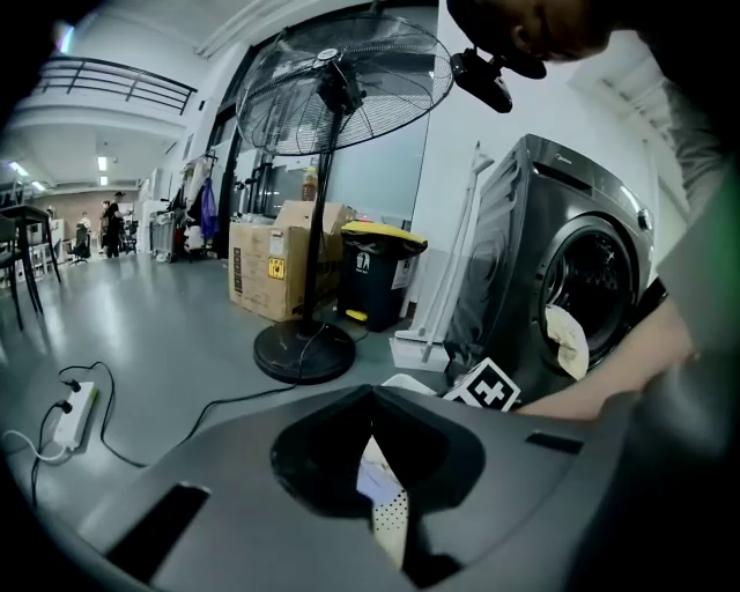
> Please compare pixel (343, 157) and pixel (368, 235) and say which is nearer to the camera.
pixel (368, 235)
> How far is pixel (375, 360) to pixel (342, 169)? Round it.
1.7 m
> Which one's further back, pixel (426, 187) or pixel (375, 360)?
pixel (426, 187)
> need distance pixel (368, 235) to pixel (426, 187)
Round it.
0.6 m
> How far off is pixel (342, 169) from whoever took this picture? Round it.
1.4 m
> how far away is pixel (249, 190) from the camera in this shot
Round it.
1.7 m
